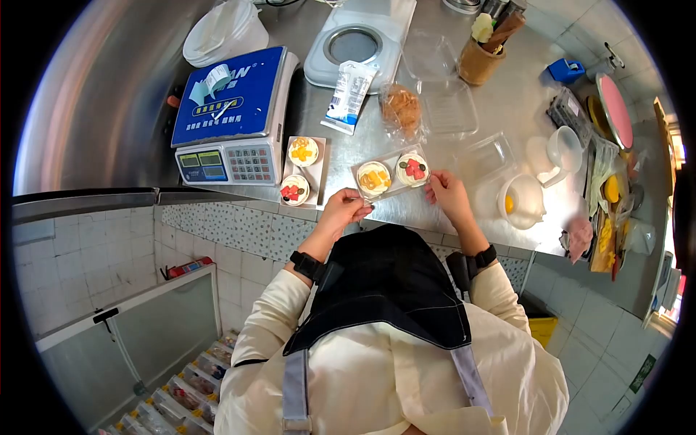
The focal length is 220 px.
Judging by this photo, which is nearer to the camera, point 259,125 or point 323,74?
point 259,125

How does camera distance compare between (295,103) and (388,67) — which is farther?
(295,103)

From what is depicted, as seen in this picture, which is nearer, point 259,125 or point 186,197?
point 259,125

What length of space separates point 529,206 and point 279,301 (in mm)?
568

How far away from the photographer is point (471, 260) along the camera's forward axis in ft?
1.10

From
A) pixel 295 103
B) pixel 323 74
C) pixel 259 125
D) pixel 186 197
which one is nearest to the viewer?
pixel 259 125

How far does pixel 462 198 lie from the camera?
37.4 cm

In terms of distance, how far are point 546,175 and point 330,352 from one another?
25.60 inches

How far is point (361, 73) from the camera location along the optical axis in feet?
1.30

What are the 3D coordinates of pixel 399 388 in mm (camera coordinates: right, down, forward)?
(42, 147, 150)

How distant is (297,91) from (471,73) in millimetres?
431

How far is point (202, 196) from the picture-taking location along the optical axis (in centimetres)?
56.6

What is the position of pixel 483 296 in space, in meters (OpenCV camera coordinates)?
(0.227, 0.133, 0.320)

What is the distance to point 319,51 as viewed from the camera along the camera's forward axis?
418 mm

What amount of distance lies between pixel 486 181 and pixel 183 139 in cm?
75.6

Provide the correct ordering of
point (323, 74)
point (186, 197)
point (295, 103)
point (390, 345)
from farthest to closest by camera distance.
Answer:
1. point (186, 197)
2. point (295, 103)
3. point (323, 74)
4. point (390, 345)

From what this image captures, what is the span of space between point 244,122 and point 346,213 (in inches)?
11.09

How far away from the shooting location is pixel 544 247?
44.7 centimetres

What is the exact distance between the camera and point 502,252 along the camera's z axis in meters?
1.13

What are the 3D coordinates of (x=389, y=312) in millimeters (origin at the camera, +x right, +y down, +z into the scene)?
(36, 92, 205)

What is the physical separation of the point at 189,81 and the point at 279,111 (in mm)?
328

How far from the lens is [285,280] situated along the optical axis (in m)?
0.36

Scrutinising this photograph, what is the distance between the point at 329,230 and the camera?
404 mm
